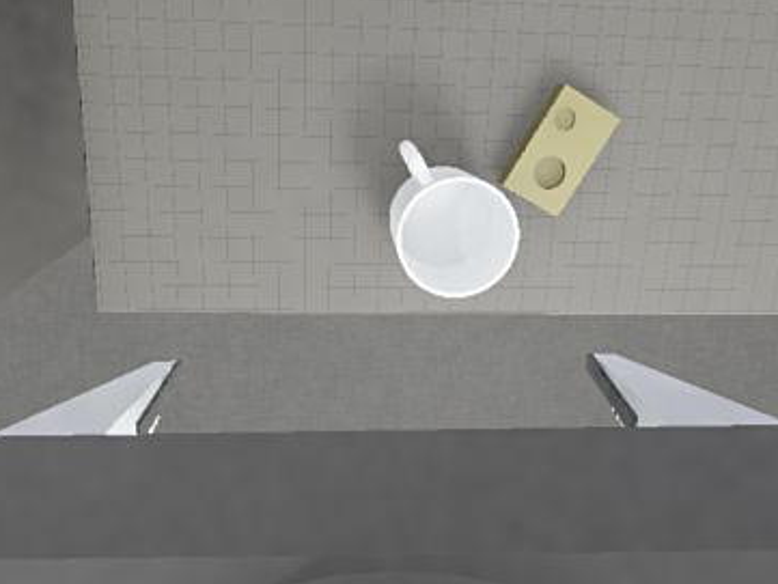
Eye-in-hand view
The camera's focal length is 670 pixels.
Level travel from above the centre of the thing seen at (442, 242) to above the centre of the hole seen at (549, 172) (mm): 98 mm
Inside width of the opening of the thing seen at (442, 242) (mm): 90 mm
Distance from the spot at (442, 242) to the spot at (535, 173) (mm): 99 mm
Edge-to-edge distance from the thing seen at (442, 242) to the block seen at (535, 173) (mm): 12 mm
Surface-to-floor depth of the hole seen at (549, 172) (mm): 8 mm
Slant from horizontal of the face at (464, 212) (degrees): 0 deg
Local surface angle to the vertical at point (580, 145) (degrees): 90 deg
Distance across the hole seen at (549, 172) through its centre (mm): 28 mm
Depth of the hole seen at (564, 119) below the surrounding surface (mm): 6 mm
